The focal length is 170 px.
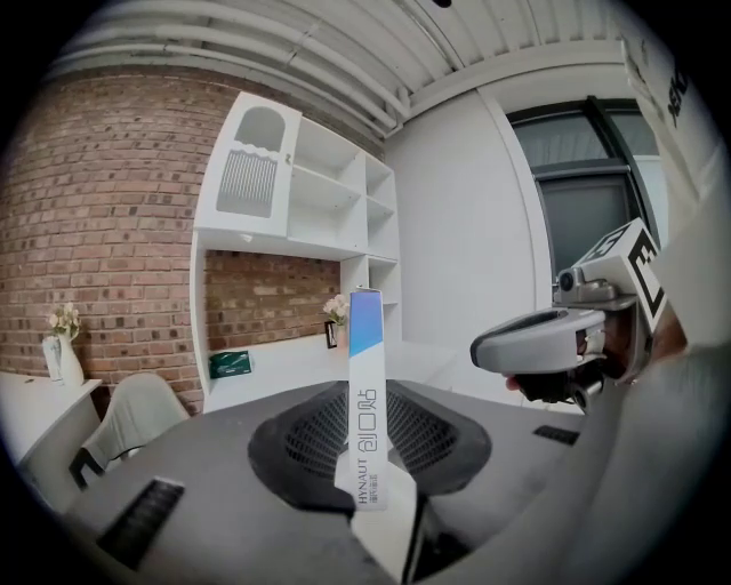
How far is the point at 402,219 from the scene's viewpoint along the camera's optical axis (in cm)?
139.7

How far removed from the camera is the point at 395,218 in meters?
1.083

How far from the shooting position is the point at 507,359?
0.089m

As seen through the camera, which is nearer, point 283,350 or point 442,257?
point 283,350

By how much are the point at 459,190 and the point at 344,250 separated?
0.966 metres

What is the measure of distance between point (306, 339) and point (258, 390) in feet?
1.402

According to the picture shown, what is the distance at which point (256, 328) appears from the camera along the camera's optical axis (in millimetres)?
767

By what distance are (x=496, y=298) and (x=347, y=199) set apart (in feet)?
3.476

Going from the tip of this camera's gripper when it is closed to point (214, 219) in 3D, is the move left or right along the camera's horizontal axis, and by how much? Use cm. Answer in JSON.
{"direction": "left", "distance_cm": 46.9}

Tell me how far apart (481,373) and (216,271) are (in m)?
1.586

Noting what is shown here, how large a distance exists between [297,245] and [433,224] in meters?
0.999

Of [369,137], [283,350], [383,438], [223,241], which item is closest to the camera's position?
[383,438]

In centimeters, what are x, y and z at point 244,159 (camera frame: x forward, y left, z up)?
(45.3, 43.6, 47.8)

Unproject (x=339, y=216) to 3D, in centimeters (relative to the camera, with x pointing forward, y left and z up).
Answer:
(99.9, 15.8, 45.9)

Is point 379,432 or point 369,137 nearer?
point 379,432

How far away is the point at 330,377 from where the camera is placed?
0.596 meters

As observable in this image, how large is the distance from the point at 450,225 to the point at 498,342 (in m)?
1.232

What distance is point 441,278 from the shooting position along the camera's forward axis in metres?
1.158

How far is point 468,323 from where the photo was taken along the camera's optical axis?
1.013 metres

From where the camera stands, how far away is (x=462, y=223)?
3.424 feet

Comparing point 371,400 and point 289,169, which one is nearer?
point 371,400

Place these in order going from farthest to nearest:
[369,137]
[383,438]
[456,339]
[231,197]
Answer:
[369,137], [456,339], [231,197], [383,438]

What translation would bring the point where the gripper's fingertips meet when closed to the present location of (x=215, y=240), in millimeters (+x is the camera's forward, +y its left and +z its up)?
(384, 554, 238)

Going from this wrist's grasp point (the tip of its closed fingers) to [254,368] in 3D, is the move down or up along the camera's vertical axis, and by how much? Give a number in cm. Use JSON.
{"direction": "down", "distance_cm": 27.9}

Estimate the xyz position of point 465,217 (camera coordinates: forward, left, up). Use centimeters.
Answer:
(102.2, -68.0, 50.2)

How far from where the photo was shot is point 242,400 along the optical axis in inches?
15.74

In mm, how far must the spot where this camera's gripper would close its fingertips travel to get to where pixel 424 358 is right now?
753
